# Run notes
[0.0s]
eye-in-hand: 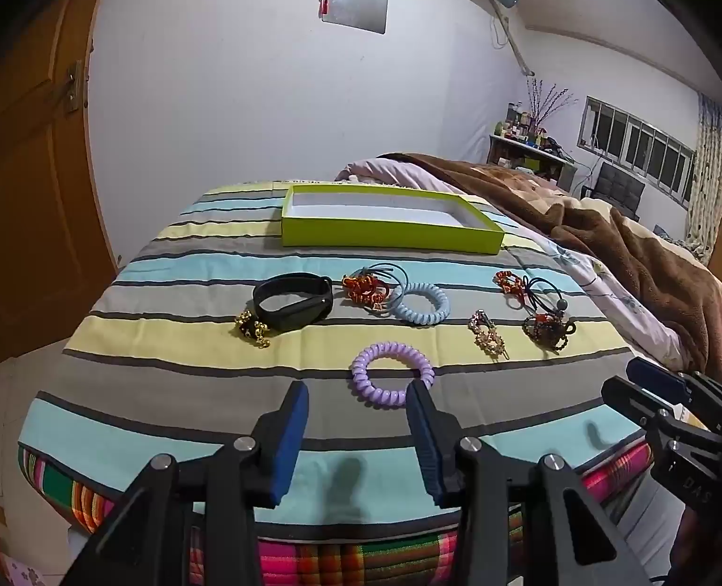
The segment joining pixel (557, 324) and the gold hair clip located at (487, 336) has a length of 2.9 inches.
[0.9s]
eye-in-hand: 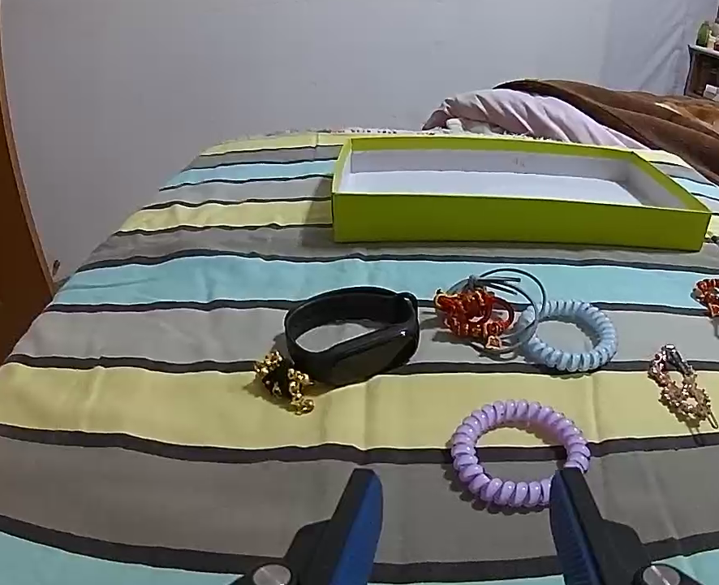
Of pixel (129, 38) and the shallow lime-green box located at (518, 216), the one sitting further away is pixel (129, 38).
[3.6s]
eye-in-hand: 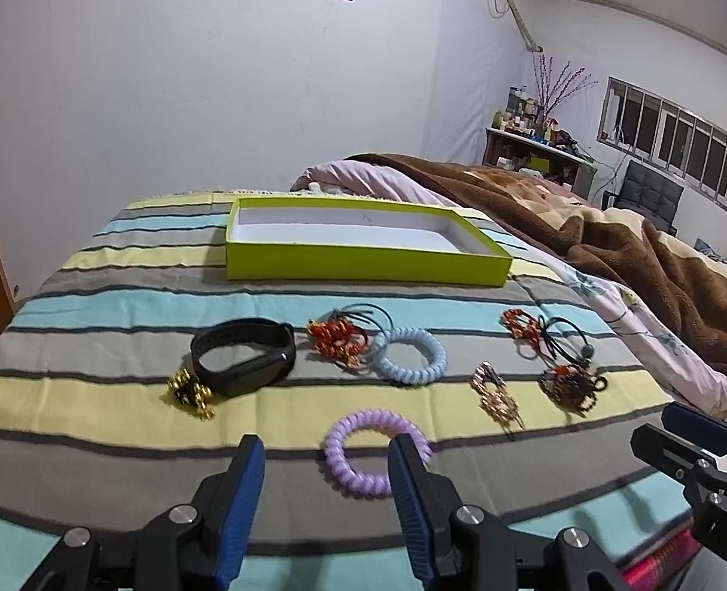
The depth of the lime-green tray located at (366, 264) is 12.7 inches.
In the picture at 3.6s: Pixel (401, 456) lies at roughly 4.0 inches from the camera.
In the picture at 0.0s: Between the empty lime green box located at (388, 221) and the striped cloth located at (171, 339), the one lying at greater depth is the empty lime green box.
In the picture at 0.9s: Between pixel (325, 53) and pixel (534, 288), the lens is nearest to pixel (534, 288).
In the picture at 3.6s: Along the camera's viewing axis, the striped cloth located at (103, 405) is 6.4 inches out.
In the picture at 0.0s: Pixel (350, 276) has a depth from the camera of 10.3 inches.
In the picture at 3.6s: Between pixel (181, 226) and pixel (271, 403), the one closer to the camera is pixel (271, 403).
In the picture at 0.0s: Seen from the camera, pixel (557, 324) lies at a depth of 8.6 inches.
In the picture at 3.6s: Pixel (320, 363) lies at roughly 9.0 inches from the camera.
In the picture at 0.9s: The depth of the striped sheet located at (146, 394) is 8.6 inches.
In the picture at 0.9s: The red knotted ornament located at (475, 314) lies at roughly 9.7 inches from the camera.
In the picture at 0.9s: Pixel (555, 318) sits 10.0 inches from the camera.
